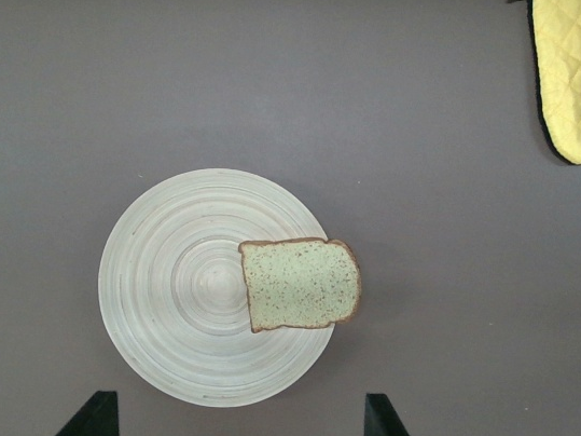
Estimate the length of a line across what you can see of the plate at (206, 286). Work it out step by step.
Actual size ~ 30.1 cm
Endpoints: (203, 169), (224, 407)
Size in the image = sqrt((224 - 203)**2 + (407 - 169)**2) = 239 px
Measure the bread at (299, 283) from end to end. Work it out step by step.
Actual size ~ 14.0 cm
Endpoints: (247, 287), (360, 279)
Size in the image = sqrt((360 - 247)**2 + (287 - 279)**2) = 113 px
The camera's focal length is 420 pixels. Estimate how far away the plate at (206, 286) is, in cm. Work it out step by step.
Depth = focal length * actual size / size in the image = 420 * 30.1 / 239 = 52.9 cm
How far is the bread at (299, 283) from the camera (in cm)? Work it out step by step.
Depth = focal length * actual size / size in the image = 420 * 14.0 / 113 = 52.0 cm
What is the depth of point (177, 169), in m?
0.540
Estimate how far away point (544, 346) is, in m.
0.547
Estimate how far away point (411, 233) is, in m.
0.540
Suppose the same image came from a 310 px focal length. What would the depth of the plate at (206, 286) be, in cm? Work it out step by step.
Depth = focal length * actual size / size in the image = 310 * 30.1 / 239 = 39.0 cm
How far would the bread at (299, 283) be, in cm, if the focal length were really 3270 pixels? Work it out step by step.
Depth = focal length * actual size / size in the image = 3270 * 14.0 / 113 = 405.1 cm
